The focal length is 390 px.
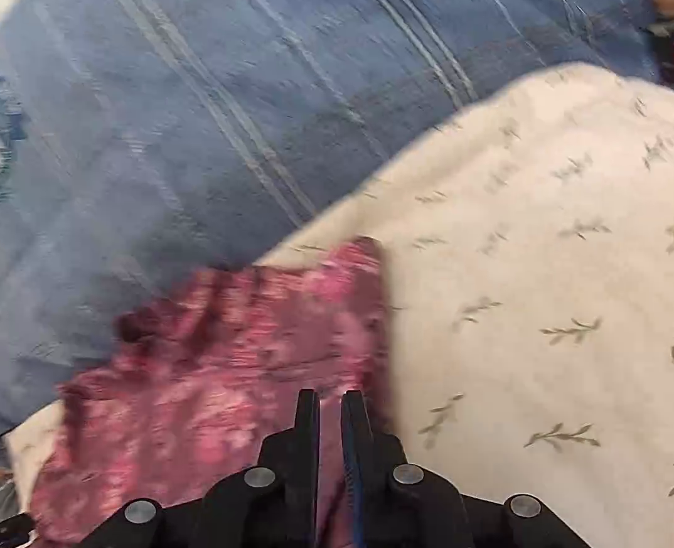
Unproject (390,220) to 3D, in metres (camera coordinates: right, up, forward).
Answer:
(0.039, 0.039, 0.278)

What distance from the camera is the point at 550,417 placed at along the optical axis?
0.136 meters

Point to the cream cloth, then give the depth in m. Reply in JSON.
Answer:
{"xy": [595, 277], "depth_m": 0.163}

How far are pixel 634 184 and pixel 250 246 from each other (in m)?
0.289

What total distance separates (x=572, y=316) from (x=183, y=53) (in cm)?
31.9

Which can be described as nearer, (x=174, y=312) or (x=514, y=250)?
(x=514, y=250)

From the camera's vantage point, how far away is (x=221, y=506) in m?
0.065

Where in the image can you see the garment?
[218, 372]

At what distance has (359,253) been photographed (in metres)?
0.248

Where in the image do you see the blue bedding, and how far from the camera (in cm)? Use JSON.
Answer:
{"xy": [186, 57], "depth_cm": 25.6}

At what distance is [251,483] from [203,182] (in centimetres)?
26.8

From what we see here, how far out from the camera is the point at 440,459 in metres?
0.149

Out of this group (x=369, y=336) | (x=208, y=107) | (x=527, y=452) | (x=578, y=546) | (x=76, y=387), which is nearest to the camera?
(x=578, y=546)

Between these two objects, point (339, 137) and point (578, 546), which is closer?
point (578, 546)

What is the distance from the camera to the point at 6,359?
348mm

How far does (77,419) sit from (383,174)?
41.1 centimetres

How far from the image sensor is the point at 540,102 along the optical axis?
25.2 cm

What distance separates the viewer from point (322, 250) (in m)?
0.308

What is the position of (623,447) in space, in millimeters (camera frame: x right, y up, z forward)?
(117, -67, 111)

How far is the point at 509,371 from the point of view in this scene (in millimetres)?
161
